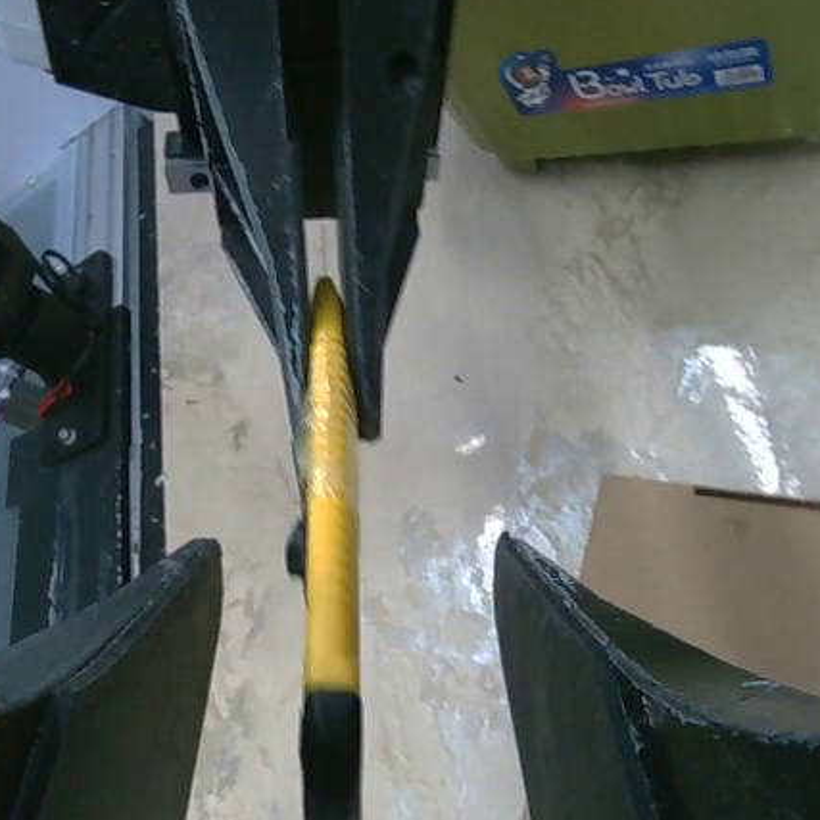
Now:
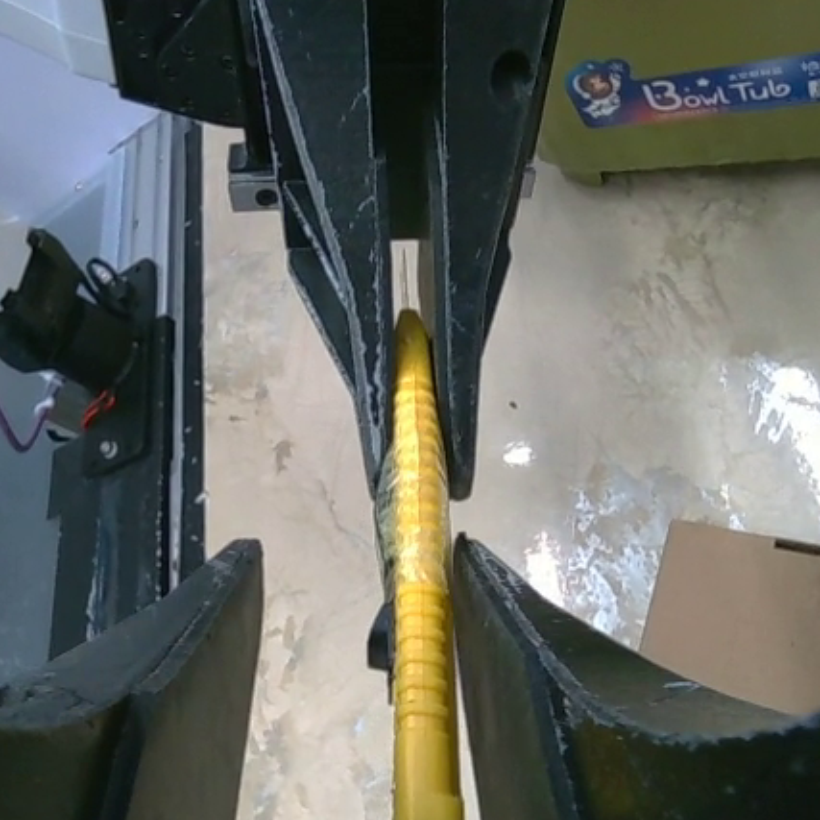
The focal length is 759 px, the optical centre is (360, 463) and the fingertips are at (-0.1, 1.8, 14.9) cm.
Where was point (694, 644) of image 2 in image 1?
[624, 587]
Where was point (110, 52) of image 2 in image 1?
[43, 38]
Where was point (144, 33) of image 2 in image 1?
[75, 20]
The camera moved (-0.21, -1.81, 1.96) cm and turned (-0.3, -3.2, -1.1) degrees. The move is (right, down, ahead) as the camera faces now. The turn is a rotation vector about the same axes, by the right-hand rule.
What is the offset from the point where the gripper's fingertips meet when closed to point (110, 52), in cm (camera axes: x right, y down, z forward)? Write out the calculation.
Same point in image 1: (43, 38)
Lens distortion: too large to triangulate
Depth by eye ≈ 25.5 cm
Right of the camera ≈ -8.5 cm
Down from the camera ≈ -14.0 cm
From the fingertips = (right, down, depth) - fingertips = (-8.5, -14.0, 25.5) - (-0.1, 1.8, 14.9) = (-8.4, -15.8, 10.6) cm
Between the fingers? no
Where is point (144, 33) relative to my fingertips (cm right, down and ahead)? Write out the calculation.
Same point in image 1: (75, 20)
Lens distortion: too large to triangulate
Depth by eye ≈ 24.5 cm
Right of the camera ≈ -7.1 cm
Down from the camera ≈ -14.1 cm
From the fingertips = (right, down, depth) - fingertips = (-7.1, -14.1, 24.5) - (-0.1, 1.8, 14.9) = (-7.0, -15.9, 9.6) cm
Between the fingers? no
